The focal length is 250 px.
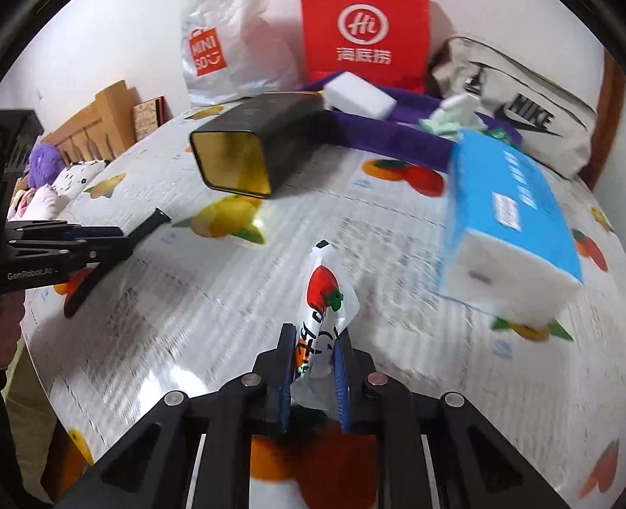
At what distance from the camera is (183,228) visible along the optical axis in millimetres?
188

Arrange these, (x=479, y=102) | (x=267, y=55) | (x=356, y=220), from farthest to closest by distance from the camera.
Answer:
(x=267, y=55) → (x=479, y=102) → (x=356, y=220)

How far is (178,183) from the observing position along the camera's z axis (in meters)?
0.24

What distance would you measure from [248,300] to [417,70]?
0.46 metres

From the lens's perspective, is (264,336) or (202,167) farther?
(202,167)

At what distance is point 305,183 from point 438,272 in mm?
134

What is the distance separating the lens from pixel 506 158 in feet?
0.47

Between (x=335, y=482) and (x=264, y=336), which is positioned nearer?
(x=335, y=482)

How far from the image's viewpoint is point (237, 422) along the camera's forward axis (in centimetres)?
5.6

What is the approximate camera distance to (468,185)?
12.4 cm

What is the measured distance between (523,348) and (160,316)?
231 millimetres

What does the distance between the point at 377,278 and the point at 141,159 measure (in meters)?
0.38

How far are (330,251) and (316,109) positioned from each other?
180 millimetres

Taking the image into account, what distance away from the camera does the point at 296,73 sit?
41.6cm

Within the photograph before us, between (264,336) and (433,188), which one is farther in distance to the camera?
(433,188)

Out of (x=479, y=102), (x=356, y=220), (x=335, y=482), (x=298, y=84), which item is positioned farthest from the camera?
(x=298, y=84)

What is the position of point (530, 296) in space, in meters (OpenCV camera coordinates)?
(0.124, 0.022, 0.102)

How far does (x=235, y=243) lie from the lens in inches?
6.84

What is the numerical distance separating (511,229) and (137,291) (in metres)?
0.23

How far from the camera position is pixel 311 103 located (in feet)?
0.70

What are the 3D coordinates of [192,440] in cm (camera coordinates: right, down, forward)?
(-3.9, 6.0, 5.8)

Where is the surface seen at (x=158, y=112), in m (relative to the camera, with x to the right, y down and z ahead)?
(-0.523, -0.489, 0.637)

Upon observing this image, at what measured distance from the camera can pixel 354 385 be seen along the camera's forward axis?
0.248ft
